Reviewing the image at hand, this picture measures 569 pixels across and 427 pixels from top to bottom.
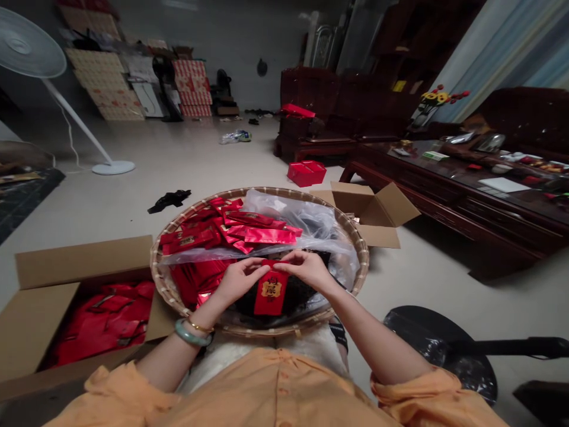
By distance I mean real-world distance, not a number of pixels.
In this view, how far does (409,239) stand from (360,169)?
0.803m

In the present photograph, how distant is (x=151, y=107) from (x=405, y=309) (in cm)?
518.0

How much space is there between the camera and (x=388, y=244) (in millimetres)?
896

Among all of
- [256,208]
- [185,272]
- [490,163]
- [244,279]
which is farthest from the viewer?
[490,163]

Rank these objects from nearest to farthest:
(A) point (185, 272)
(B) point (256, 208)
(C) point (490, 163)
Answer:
(A) point (185, 272) → (B) point (256, 208) → (C) point (490, 163)

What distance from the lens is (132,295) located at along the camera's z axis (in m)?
0.668

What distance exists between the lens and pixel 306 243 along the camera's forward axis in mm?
528

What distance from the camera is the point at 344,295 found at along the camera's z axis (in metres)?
0.323

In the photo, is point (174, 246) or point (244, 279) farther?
point (174, 246)

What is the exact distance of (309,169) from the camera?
1.725 m

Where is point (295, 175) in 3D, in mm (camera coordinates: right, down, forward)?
(103, -482, 1758)

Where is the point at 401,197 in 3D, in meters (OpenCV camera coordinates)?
(0.631, -0.114, 1.021)

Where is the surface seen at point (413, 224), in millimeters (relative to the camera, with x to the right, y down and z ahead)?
(894, 99, 1312)

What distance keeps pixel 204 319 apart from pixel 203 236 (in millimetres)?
310

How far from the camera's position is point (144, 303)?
659 mm

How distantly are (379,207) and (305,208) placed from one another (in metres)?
0.706

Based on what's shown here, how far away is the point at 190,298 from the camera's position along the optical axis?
48.0 cm

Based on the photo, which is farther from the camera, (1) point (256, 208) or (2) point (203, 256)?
(1) point (256, 208)

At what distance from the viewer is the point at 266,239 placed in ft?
1.711

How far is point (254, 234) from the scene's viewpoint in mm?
536

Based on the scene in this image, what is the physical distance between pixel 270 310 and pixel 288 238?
23.8cm

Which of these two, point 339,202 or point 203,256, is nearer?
point 203,256

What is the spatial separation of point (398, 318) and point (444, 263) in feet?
2.169
